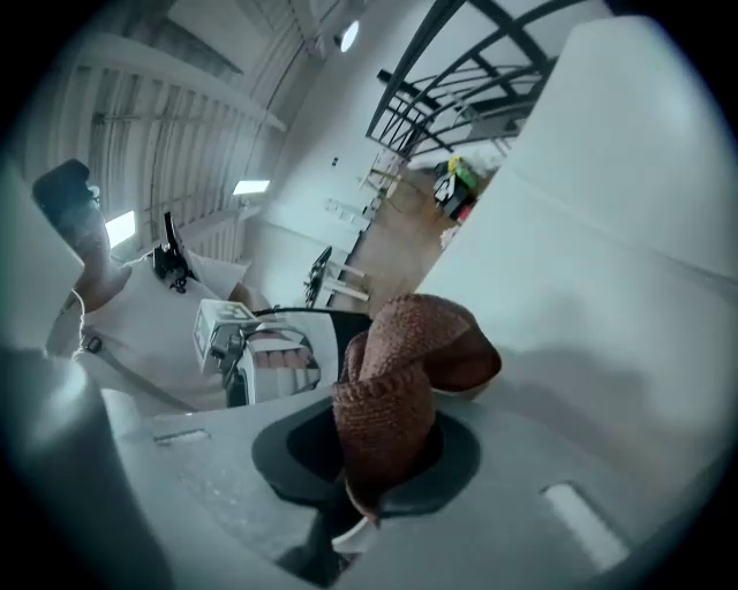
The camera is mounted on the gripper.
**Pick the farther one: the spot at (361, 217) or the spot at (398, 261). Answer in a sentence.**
The spot at (361, 217) sits farther back.

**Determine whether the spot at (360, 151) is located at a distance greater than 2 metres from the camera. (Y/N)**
Y

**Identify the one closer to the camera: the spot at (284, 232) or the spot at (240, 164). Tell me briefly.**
Closer: the spot at (240, 164)

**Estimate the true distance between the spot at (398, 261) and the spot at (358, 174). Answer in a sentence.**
My estimate is 2.63 metres.

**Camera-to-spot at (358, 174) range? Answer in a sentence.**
The spot at (358, 174) sits about 3.38 metres away.

